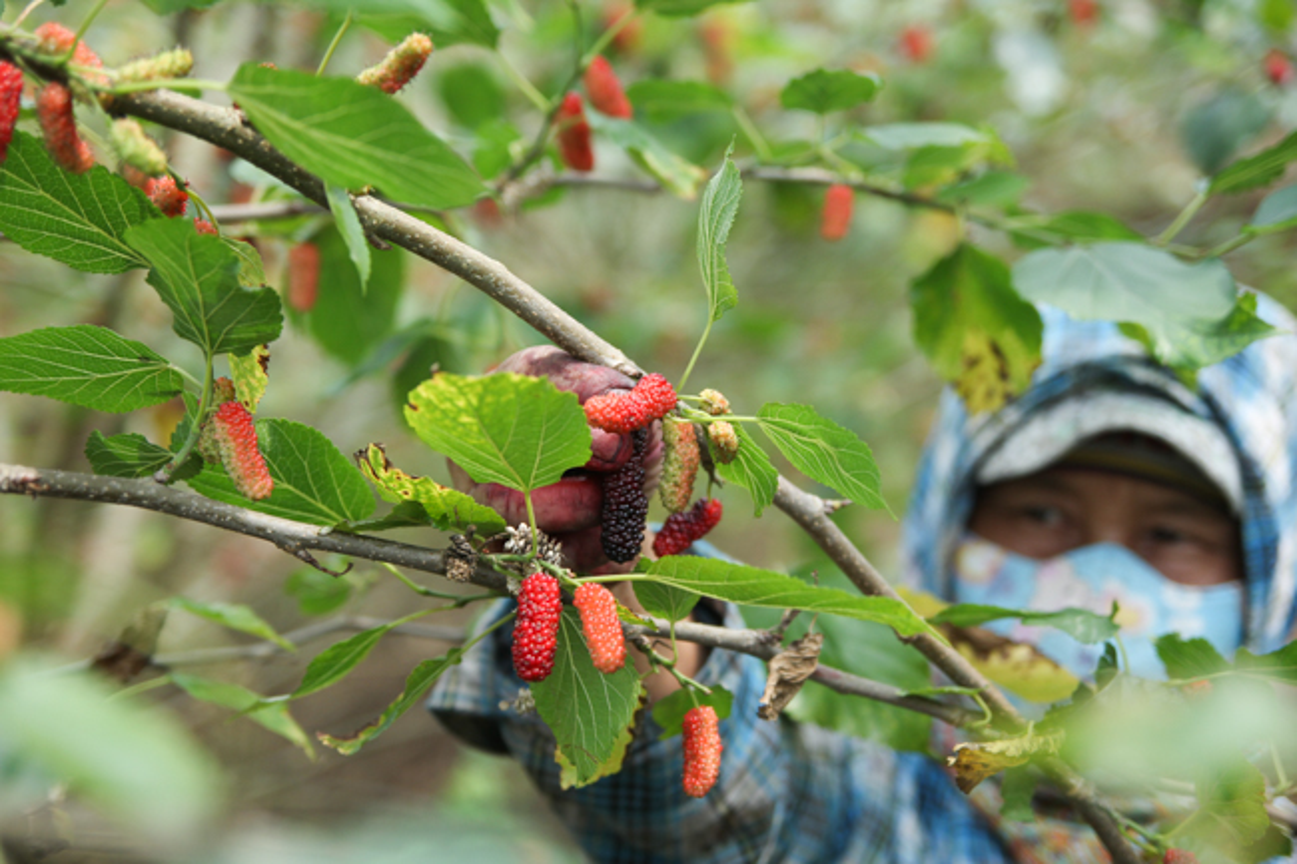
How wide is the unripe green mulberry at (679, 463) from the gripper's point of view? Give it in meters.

0.009 meters.

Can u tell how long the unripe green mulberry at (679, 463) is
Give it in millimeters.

24 millimeters.

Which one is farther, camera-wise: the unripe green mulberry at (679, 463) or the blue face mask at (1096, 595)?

The blue face mask.

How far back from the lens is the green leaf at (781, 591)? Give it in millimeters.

286 millimeters.

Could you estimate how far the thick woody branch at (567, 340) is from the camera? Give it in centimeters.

30.0 centimeters.

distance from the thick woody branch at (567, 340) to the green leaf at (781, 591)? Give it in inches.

3.4 inches.

